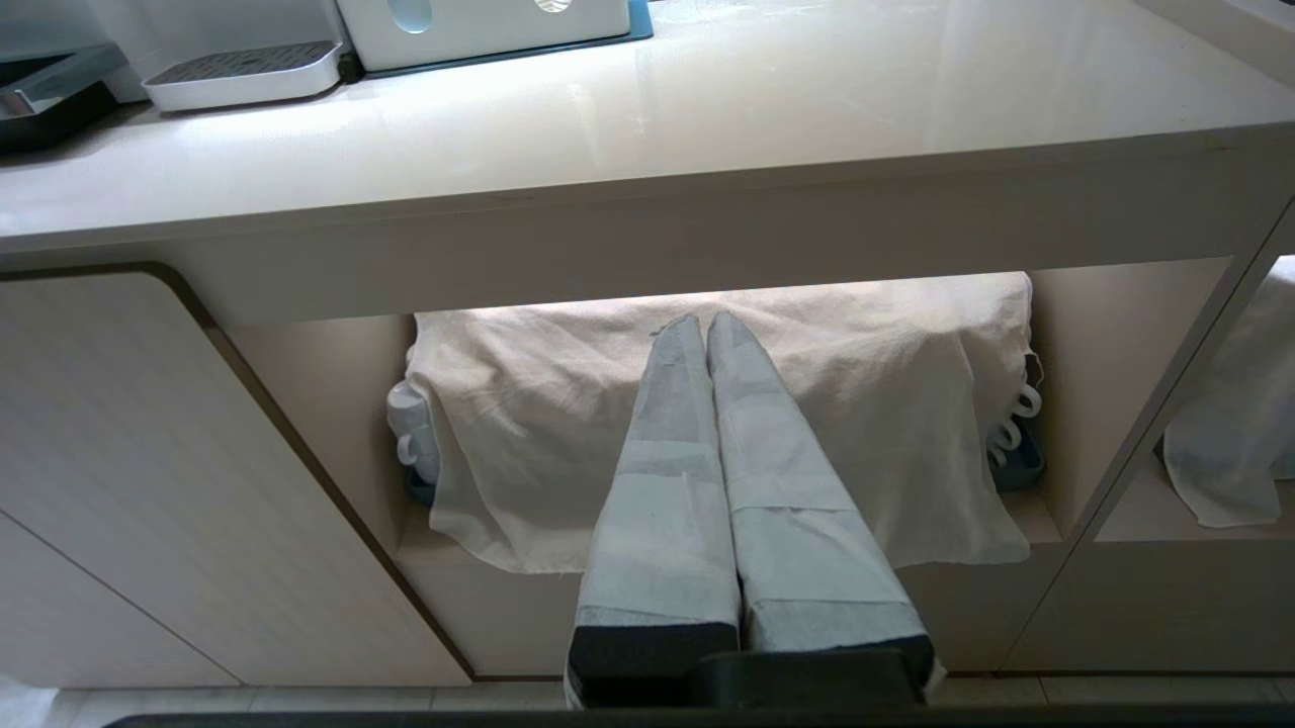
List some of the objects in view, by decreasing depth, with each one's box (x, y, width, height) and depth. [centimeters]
1. blue tray: [405, 467, 31, 41], 85.8 cm
2. blue tray: [989, 416, 57, 76], 79.8 cm
3. beige cloth: [1163, 256, 132, 272], 75.8 cm
4. beige cloth: [407, 273, 624, 300], 73.4 cm

